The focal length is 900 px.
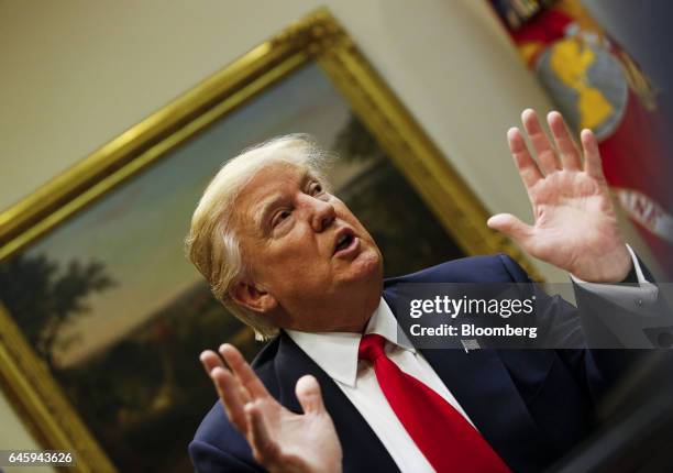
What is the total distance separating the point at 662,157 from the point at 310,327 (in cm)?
145

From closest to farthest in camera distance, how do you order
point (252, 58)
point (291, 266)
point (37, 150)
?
1. point (291, 266)
2. point (37, 150)
3. point (252, 58)

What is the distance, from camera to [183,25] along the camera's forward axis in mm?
2648

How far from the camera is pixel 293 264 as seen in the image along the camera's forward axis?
1574 millimetres

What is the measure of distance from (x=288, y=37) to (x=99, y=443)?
4.48ft

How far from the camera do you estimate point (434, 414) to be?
1.52m

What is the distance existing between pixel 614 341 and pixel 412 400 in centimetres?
35

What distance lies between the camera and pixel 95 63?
2.49 m

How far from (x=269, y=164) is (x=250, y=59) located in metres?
1.21

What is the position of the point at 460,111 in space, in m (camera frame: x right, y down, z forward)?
(0.40, -0.40, 2.88)

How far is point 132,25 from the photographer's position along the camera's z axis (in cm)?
258

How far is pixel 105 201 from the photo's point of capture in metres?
2.45

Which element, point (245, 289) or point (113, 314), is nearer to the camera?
point (245, 289)

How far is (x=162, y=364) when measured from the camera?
248cm

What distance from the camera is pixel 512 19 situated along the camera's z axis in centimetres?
309

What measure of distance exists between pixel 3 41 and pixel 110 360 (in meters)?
0.89

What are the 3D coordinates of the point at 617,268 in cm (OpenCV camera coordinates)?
(47, 5, 149)

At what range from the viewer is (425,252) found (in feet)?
9.21

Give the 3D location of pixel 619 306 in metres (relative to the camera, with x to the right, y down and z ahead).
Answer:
(0.47, 0.11, 1.48)

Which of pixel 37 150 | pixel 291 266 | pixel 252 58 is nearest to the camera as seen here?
pixel 291 266

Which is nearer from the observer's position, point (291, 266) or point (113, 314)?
point (291, 266)

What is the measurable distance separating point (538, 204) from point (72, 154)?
4.38ft

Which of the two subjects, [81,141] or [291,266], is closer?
[291,266]
